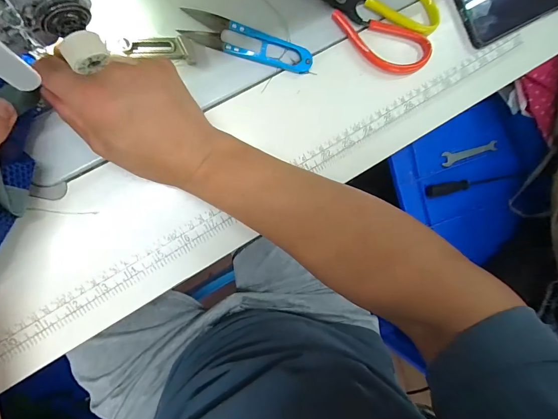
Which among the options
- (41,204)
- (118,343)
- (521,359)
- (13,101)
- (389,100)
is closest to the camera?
(521,359)

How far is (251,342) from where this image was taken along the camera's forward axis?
400 millimetres

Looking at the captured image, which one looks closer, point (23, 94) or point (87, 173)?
point (23, 94)

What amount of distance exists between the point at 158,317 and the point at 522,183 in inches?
28.51

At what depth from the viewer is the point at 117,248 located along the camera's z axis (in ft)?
0.930

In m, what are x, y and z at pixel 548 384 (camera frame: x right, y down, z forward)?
(0.153, 0.099, 0.189)

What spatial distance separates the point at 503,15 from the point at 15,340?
550mm

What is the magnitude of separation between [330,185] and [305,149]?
0.075 metres

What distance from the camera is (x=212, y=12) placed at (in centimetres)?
29.4

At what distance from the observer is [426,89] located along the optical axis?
0.345 metres

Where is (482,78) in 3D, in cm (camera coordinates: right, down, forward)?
(22.0, -14.2, 36.0)

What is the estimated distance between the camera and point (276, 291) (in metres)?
0.474

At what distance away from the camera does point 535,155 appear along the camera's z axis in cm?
69.1

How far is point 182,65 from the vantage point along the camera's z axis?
0.291m

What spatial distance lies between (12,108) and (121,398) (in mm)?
360

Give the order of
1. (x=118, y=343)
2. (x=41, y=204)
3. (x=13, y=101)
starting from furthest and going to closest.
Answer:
(x=118, y=343)
(x=41, y=204)
(x=13, y=101)

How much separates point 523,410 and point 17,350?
13.93 inches

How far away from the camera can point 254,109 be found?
0.308 meters

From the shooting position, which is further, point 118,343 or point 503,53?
point 118,343

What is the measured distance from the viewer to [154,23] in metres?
0.283

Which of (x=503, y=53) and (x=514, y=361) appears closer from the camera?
(x=514, y=361)

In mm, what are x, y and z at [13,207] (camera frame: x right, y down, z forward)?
(-186, -1, 233)

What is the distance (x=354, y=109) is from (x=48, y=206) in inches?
11.22
